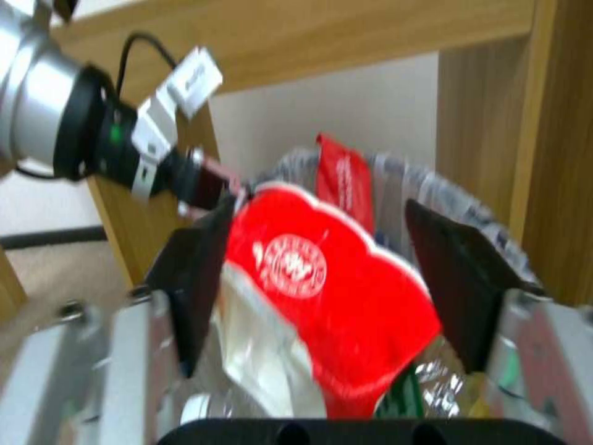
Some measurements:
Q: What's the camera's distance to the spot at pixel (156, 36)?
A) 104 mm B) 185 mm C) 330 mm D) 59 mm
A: C)
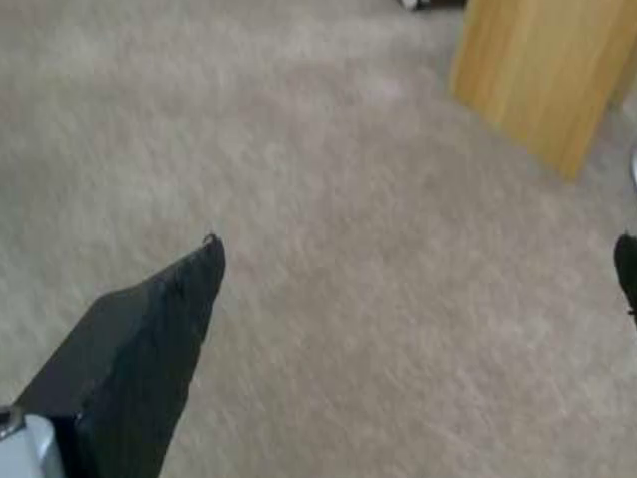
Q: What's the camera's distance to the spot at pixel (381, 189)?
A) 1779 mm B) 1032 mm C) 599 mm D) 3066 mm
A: C)
